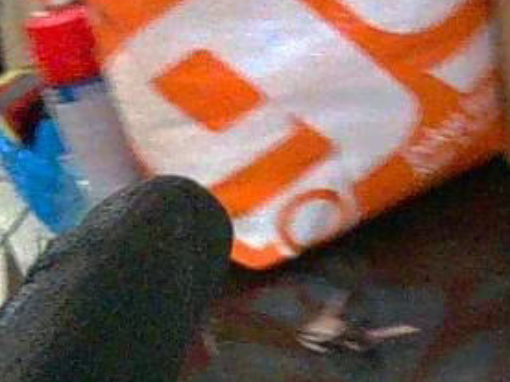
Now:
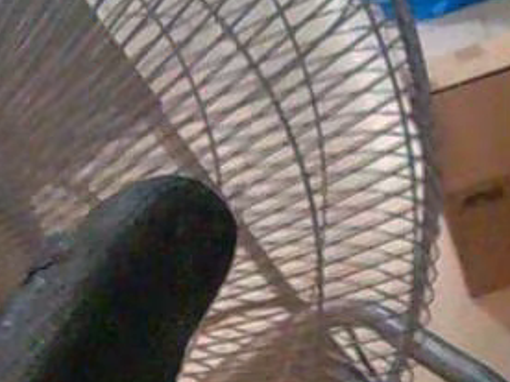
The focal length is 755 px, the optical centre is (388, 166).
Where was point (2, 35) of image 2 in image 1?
out of view
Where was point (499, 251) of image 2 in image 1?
out of view
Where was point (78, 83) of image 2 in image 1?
out of view
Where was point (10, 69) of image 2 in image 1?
out of view
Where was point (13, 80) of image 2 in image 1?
out of view
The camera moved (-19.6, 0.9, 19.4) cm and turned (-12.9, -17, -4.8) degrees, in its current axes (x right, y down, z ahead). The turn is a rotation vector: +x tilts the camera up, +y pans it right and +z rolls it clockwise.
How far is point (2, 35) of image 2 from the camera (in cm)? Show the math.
Match in image 1: out of view, so can't triangulate
Estimated depth ≈ 21.0 cm
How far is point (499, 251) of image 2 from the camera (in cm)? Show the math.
Match in image 1: out of view, so can't triangulate
Estimated depth ≈ 98.3 cm
